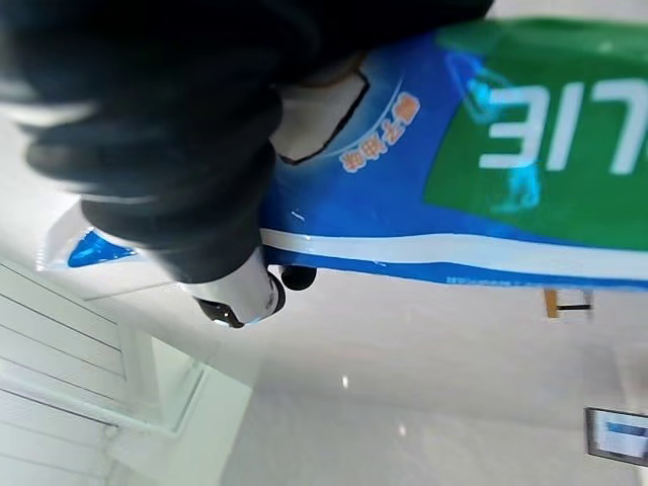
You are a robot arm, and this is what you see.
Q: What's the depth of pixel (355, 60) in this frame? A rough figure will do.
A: 10 cm
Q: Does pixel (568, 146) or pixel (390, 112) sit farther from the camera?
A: Pixel (390, 112)
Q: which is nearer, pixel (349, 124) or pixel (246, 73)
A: Pixel (246, 73)
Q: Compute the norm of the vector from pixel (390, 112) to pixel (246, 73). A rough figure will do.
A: 5 cm
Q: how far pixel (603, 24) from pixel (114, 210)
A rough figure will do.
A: 12 cm
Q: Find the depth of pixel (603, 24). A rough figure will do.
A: 7 cm
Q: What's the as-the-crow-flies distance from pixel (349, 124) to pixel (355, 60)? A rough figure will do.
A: 2 cm
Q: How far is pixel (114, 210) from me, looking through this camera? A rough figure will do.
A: 7 cm
